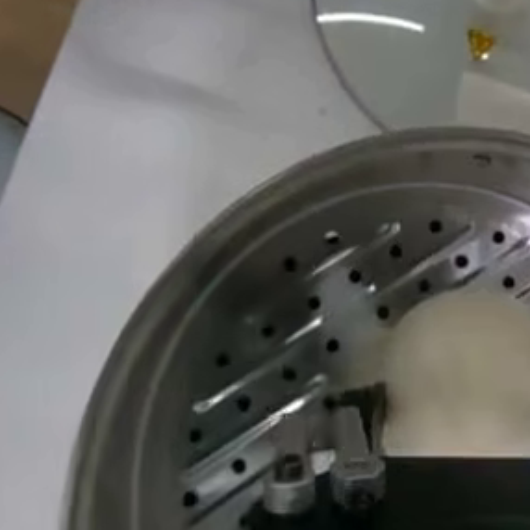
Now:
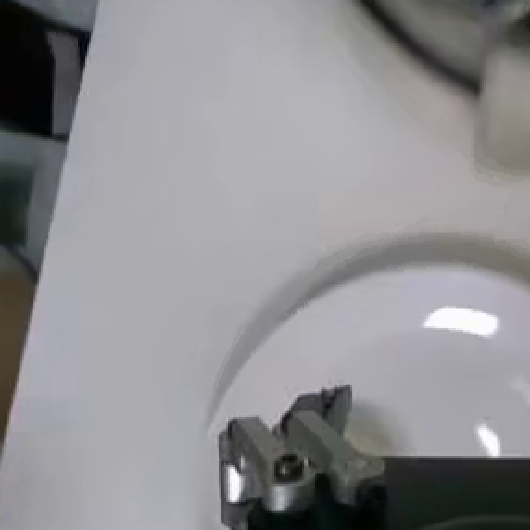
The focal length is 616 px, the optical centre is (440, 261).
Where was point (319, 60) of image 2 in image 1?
hidden
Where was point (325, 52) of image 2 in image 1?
hidden
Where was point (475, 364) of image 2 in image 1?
out of view
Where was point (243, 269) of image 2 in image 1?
out of view
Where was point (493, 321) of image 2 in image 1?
out of view
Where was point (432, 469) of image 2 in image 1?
on the gripper
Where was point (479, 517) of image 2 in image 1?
on the gripper
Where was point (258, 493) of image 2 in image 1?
on the gripper
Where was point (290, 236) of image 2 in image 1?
out of view
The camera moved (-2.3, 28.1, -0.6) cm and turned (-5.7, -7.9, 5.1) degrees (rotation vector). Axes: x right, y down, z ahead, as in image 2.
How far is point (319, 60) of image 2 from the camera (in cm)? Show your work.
In image 1: hidden, so can't triangulate
Depth ≈ 44.6 cm
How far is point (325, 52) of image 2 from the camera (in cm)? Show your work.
In image 1: hidden, so can't triangulate
Depth ≈ 44.7 cm
